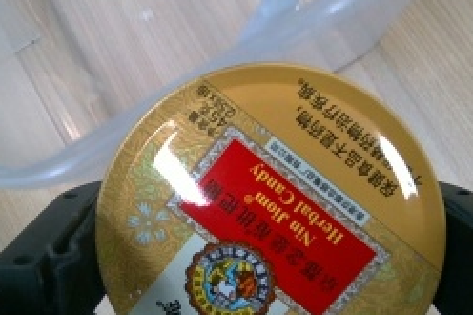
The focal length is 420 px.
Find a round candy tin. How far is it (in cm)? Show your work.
Location: (271, 222)
Edges: (98, 232), (445, 232)
Apparent size = 445 - 98 = 347 px
Actual size ~ 6.3 cm
Depth = focal length * actual size / apparent size = 420 * 6.3 / 347 = 7.6 cm
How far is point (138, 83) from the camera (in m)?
0.207
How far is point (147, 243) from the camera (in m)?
0.076
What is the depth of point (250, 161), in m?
0.073
